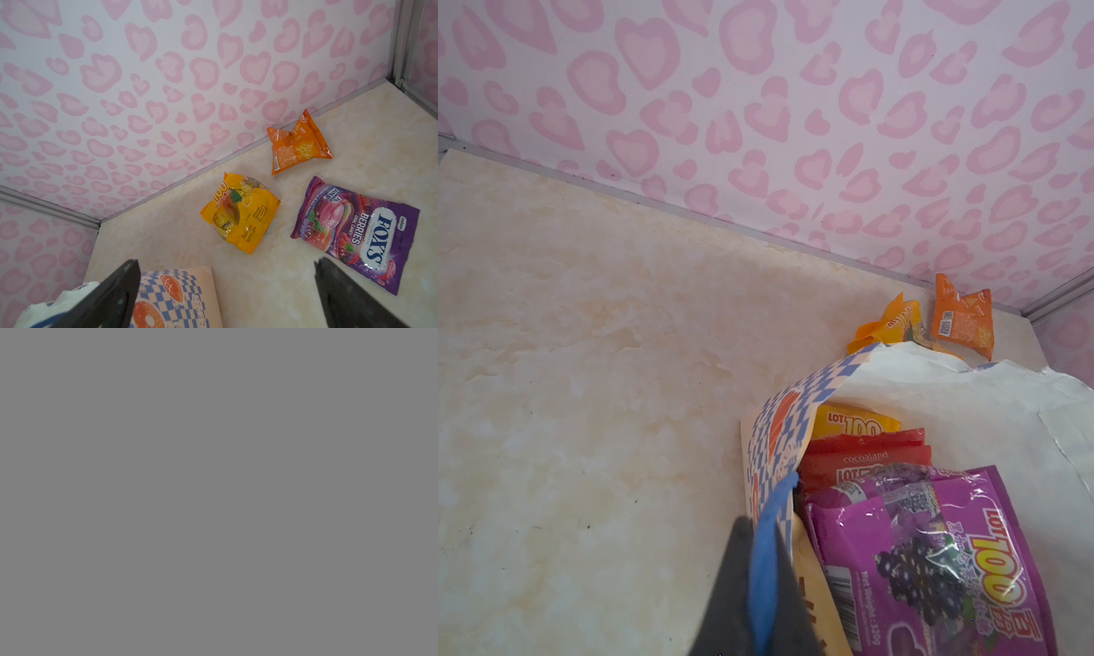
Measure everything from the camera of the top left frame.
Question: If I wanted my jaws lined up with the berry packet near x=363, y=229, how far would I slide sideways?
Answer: 9.3 inches to the right

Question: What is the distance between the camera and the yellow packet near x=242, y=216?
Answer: 15.4 inches

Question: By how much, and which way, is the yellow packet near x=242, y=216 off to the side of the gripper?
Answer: 1.5 inches to the right

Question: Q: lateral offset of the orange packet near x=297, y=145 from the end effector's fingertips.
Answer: 6.8 inches to the right

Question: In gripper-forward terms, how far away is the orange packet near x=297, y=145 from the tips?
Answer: 13.4 inches

